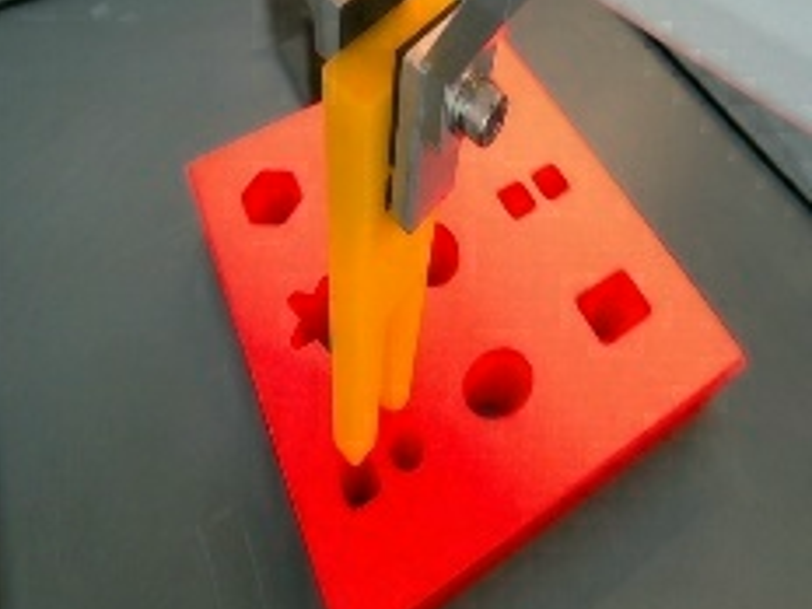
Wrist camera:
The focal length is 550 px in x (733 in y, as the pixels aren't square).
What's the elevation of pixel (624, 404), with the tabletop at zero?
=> 4.8 centimeters
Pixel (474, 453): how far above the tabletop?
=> 4.8 centimeters
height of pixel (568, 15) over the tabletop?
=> 0.0 centimeters
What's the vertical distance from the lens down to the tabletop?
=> 29.5 centimeters
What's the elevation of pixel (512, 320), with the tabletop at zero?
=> 4.8 centimeters
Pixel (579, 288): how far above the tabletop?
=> 4.8 centimeters
